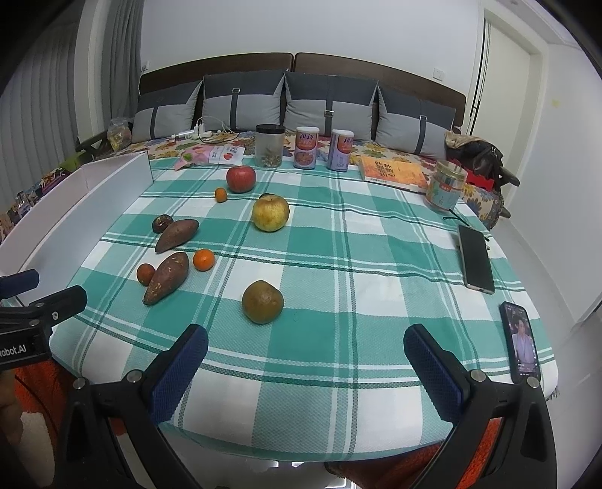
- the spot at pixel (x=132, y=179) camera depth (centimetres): 43.0
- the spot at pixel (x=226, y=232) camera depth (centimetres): 39.1
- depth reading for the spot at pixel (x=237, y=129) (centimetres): 125.7
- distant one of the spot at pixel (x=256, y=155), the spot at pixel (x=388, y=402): spot at pixel (x=256, y=155)
